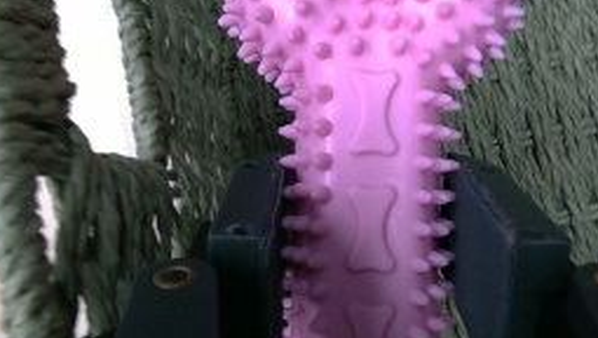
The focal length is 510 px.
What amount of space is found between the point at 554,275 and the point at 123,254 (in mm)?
60

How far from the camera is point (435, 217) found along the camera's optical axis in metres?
0.080

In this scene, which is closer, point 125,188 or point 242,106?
point 125,188

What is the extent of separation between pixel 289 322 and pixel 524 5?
13.7 cm

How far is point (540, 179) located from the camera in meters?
0.164

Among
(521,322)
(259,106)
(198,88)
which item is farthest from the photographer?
(259,106)

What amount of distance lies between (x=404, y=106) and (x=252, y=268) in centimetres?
3.3

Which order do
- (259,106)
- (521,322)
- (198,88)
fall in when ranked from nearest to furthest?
(521,322), (198,88), (259,106)

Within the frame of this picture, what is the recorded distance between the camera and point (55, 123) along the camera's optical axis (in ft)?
0.249

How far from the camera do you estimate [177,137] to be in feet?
0.348

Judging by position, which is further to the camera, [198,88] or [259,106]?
[259,106]

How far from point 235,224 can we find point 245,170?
19 mm

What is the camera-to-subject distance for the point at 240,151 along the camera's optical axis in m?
0.180

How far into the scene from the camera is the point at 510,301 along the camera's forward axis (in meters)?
0.070

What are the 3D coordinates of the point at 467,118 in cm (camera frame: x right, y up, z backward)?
(5.6, 1.7, -16.8)

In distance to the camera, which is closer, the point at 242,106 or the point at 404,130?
the point at 404,130

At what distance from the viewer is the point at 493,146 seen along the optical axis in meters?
0.166

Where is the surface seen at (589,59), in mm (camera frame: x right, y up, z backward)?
(94, 35, -161)

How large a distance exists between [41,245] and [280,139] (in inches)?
4.48

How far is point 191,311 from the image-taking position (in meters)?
0.061

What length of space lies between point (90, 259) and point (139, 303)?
14 mm

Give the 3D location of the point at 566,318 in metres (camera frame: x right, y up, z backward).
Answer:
(0.035, -0.020, -0.066)

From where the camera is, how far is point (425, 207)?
0.256 ft
